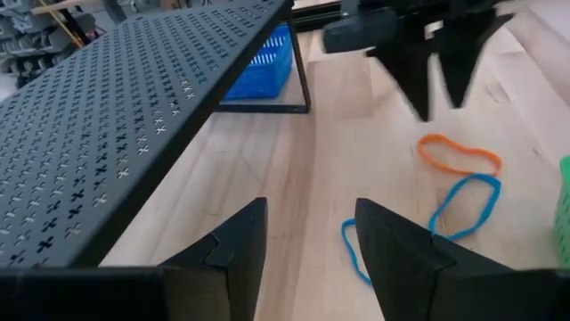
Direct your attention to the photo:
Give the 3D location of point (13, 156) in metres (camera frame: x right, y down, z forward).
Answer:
(-0.170, -0.004, 0.177)

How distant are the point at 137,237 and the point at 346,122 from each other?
257mm

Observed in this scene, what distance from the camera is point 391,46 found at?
0.708ft

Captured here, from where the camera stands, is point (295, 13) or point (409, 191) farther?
point (295, 13)

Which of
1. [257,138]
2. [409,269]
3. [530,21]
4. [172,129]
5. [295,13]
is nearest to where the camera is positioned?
[409,269]

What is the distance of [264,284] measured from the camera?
0.23 metres

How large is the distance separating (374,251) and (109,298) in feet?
0.24

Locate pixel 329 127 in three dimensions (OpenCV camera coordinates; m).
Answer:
(0.050, -0.042, 0.338)

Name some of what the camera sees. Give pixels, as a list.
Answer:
- black mesh shelf [117, 116]

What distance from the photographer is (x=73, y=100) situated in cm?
21.7

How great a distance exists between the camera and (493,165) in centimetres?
25.2

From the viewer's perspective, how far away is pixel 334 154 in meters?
0.31

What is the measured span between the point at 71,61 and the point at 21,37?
2.79 metres

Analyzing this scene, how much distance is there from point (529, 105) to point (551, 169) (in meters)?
0.09

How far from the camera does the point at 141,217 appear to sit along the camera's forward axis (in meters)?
0.31

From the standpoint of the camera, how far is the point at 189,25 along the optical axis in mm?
276

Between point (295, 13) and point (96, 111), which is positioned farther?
point (295, 13)

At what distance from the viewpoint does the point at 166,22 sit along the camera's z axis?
0.30 meters
